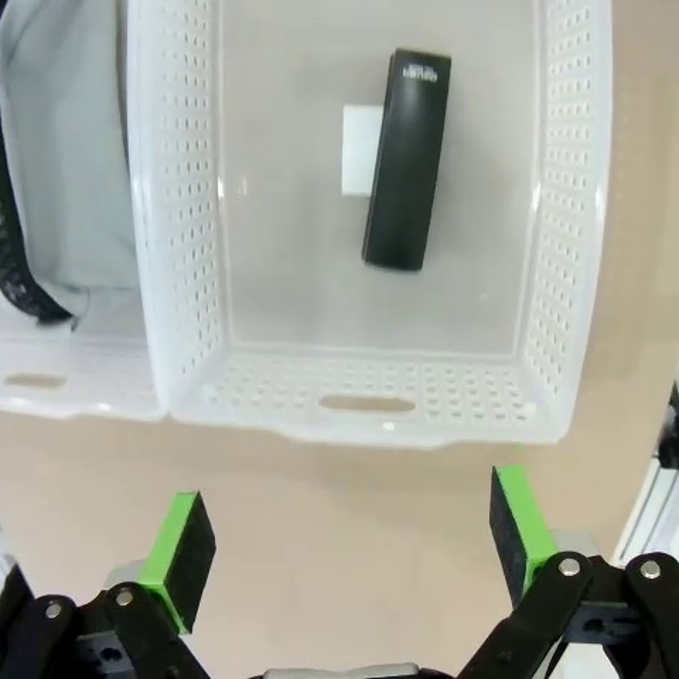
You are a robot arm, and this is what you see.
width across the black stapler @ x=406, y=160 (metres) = 0.029
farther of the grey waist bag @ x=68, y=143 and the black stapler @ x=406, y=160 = grey waist bag
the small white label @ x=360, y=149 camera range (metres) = 0.273
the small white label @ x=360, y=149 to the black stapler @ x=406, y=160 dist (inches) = 2.2
